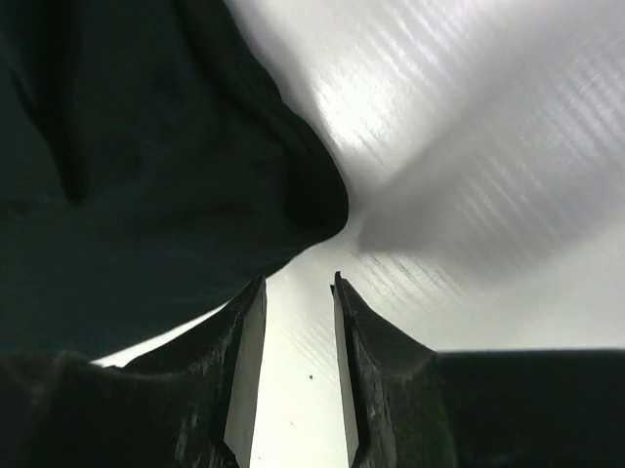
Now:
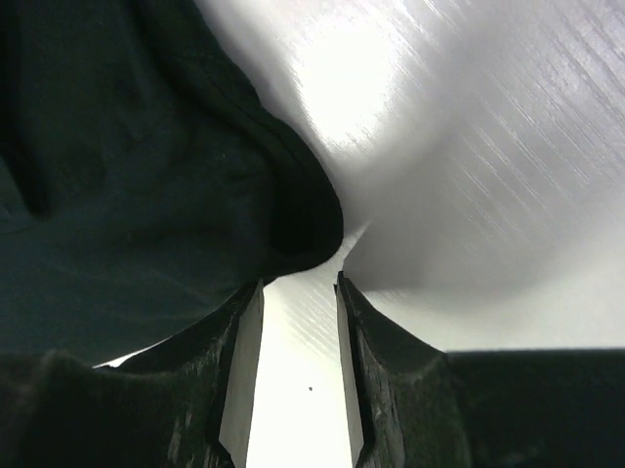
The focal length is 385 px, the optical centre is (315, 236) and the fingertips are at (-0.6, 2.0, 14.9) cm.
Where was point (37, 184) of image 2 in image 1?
[77, 172]
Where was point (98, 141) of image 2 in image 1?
[137, 134]
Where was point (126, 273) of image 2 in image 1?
[151, 255]
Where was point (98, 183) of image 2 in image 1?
[132, 170]
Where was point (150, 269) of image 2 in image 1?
[174, 251]
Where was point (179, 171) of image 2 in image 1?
[207, 160]
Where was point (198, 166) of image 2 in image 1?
[224, 155]
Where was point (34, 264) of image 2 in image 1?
[65, 247]
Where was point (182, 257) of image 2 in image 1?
[204, 239]
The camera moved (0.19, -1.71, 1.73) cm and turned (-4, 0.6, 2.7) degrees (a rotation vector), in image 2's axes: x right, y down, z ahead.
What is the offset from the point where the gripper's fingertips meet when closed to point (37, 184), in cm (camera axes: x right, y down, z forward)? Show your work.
In image 1: (77, 172)
Lens distortion: small
Without the rotation = (77, 172) rotated by (4, -0.6, -2.7) degrees = (65, 155)
Disparity in y = 155 - 184 = -29 px
Pixels from centre = 155 - 236 = -81 px
Depth = (focal length * move down - pixels from centre * move ahead) / disparity = (385 * (-1.71) - (-81) * 1.73) / (-29) = (-658.35 - (-140.13)) / (-29) = -518.22 / (-29) = 17.9 cm
Right of the camera ~ -13.1 cm
Down from the camera ~ -2.4 cm
From the fingertips = (right, down, depth) - fingertips = (-13.1, -2.4, 17.9) - (-0.6, 2.0, 14.9) = (-12.5, -4.4, 3.0) cm
Would the fingertips close on that exact spot? no
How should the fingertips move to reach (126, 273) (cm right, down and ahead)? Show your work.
In image 1: (151, 255)
Lens distortion: small
Without the rotation = (151, 255) rotated by (4, -0.6, -2.7) degrees = (147, 236)
Disparity in y = 236 - 273 = -37 px
Pixels from centre = 236 - 236 = 0 px
Depth = (focal length * move down - pixels from centre * move ahead) / disparity = (385 * (-1.71) - 0 * 1.73) / (-37) = (-658.35 - 0) / (-37) = -658.35 / (-37) = 17.8 cm
Right of the camera = (x - centre x) * depth / focal length = (126 - 315) * 17.8 / 385 = -8.7 cm
Down from the camera = (y - centre y) * depth / focal length = (273 - 236) * 17.8 / 385 = 1.7 cm
From the fingertips = (right, down, depth) - fingertips = (-8.7, 1.7, 17.8) - (-0.6, 2.0, 14.9) = (-8.1, -0.3, 2.9) cm
Would the fingertips close on that exact spot? no
